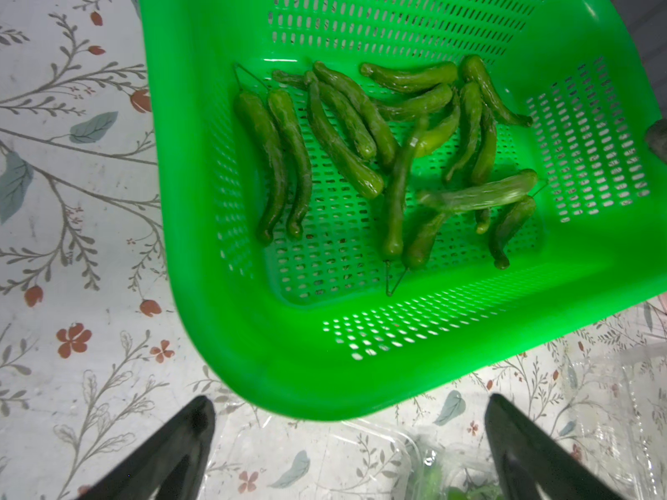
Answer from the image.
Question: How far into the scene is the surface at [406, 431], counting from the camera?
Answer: 8.4 in.

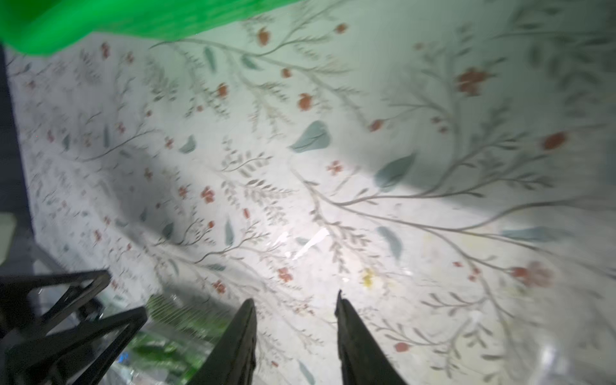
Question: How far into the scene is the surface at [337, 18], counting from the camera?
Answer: 5.4 in.

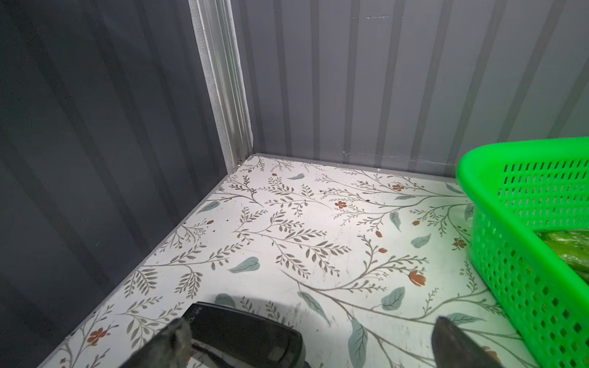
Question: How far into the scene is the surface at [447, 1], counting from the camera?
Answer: 11.4 in.

